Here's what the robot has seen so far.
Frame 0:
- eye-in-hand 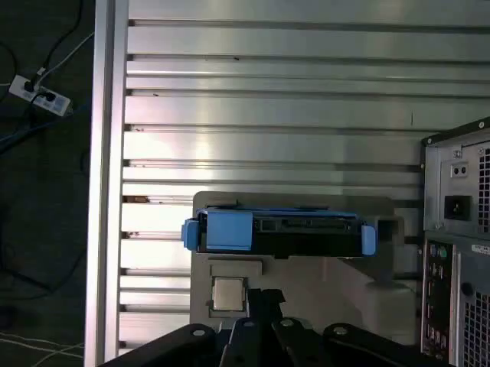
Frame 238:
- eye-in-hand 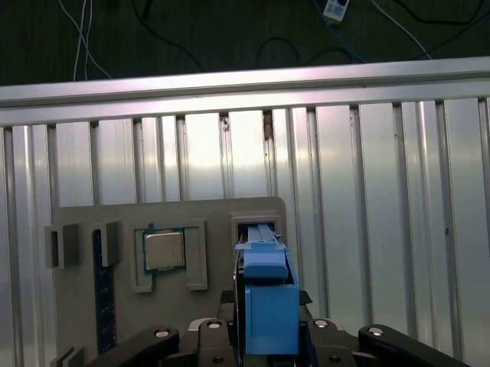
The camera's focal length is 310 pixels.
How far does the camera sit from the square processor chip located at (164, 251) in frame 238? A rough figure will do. That's 26 centimetres.
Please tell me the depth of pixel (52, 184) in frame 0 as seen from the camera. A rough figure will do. 116 centimetres.
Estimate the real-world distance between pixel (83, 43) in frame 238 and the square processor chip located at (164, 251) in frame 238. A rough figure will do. I'd say 119 centimetres.
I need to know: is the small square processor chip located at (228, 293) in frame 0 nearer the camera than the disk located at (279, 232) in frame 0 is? No.
